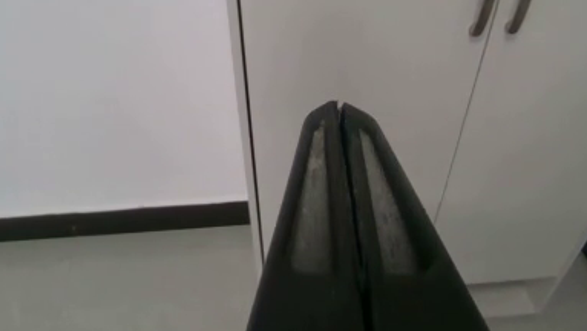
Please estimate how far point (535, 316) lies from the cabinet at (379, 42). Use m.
That's roughly 0.843 metres.
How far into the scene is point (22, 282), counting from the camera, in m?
About 1.127 metres from the camera.
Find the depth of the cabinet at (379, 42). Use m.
Maybe 0.552 metres.
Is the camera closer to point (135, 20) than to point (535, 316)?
Yes
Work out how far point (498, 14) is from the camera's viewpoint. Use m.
Somewhere near 0.545 metres.
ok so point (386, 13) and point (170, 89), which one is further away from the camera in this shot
Point (170, 89), it's more distant.
